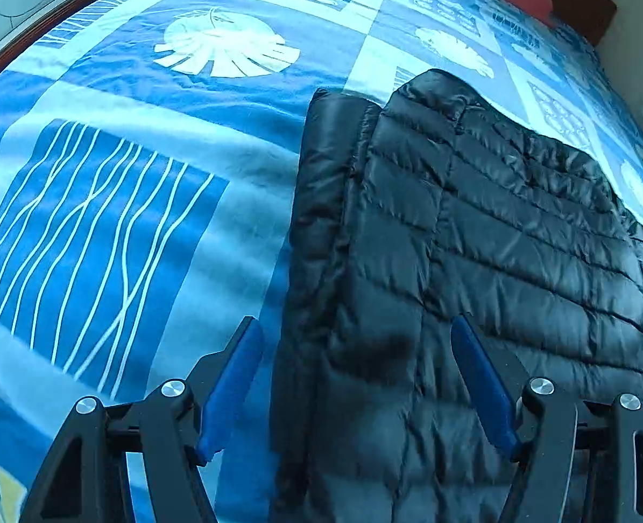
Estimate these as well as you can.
Input: Relative to the camera, is pixel x=442, y=7 nearer than the black quilted puffer jacket located at x=462, y=253?
Output: no
Input: What's the depth to the blue patterned bedspread located at x=112, y=199, in millimetres? Roughly is fine. Write numbers in words.
Output: one hundred sixty-nine millimetres
Input: In this picture, how far from the camera is pixel x=255, y=82, in millimetres? Roughly is fine. Write numbers in words.
Output: two hundred thirty-seven millimetres
Input: Is it pixel x=379, y=488 or pixel x=421, y=275 that's closer to the camera?
Output: pixel x=379, y=488
Input: In this image, which is closer: pixel x=290, y=20 or pixel x=535, y=278?
Output: pixel x=535, y=278
Input: Pixel x=339, y=144 — depth, in millimetres? Roughly is fine. Write numbers in words.
Output: one hundred seventy-three millimetres
Input: How far is pixel x=290, y=20 from the black quilted puffer jacket located at x=462, y=253, in millimetres? Roughly is fine. Write numbers in words.
Output: three hundred twenty-three millimetres
